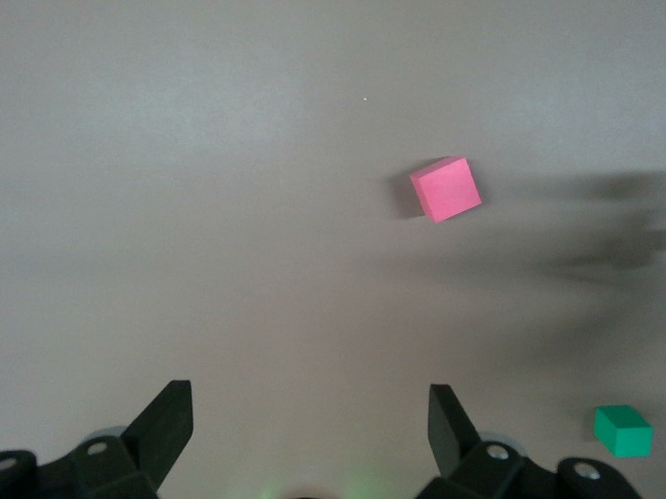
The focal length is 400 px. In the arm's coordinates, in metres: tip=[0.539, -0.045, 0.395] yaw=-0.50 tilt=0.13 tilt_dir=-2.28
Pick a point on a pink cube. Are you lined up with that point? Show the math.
Pink cube: pixel (444, 186)
Going straight down, the gripper lands at: (336, 235)
Offset right in the image ≈ 0.131 m
Offset up in the image ≈ 0.067 m
Image right, in the arm's axes = (cos(yaw), sin(yaw)) = (cos(-0.50), sin(-0.50)) = (0.878, -0.479)
Image up, in the arm's axes = (-sin(yaw), cos(yaw)) = (0.479, 0.878)
Move = offset right × image right + offset up × image up = 0.131 × (0.878, -0.479) + 0.067 × (0.479, 0.878) = (0.147, -0.004) m
New position = tip + move = (0.539, -0.045) + (0.147, -0.004) = (0.686, -0.049) m
Length of the move = √(0.147² + (-0.004)²) = 0.147 m
Lined up (within 0.02 m)? 0.147 ≥ 0.02, so no
